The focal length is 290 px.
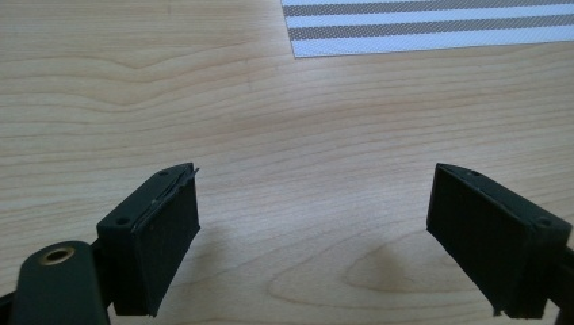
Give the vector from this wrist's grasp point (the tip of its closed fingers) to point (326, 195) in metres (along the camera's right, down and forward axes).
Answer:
(0.007, 0.006, 0.011)

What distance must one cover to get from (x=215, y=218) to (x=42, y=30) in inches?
5.99

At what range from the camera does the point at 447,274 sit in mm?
111

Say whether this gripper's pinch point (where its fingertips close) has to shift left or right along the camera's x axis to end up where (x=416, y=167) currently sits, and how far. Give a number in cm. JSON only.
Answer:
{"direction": "right", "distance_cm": 4.9}

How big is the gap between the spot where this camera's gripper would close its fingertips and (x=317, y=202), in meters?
0.01

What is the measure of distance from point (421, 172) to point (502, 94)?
0.08m

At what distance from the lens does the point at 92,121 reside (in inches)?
5.35

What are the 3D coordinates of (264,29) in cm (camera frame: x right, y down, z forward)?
(-1.3, -8.0, 17.5)

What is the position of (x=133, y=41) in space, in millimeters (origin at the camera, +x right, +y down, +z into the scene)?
(-86, -68, 163)

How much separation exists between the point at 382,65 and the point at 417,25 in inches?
1.89

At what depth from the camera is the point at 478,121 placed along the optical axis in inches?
5.87

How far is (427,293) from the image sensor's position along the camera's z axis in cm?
10.7

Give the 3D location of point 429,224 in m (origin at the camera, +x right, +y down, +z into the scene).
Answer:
(0.048, 0.021, 0.099)

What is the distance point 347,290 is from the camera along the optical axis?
106 mm

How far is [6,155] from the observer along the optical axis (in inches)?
4.92

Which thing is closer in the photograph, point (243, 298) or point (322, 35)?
point (243, 298)

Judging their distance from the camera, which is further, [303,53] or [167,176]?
[303,53]

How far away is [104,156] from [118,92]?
0.04 meters

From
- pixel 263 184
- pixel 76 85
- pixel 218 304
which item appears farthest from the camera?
pixel 76 85

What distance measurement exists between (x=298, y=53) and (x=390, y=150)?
2.98 inches

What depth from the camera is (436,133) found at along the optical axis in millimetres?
144

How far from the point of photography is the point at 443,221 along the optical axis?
88mm

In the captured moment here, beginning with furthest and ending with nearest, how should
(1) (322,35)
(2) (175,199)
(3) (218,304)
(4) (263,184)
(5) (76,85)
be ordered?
(1) (322,35) → (5) (76,85) → (4) (263,184) → (3) (218,304) → (2) (175,199)

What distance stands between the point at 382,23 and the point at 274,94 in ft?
0.30

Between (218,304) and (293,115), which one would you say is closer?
(218,304)

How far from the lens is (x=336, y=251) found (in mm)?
113

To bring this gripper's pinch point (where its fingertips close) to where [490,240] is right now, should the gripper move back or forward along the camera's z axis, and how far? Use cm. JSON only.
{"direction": "back", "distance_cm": 4.3}
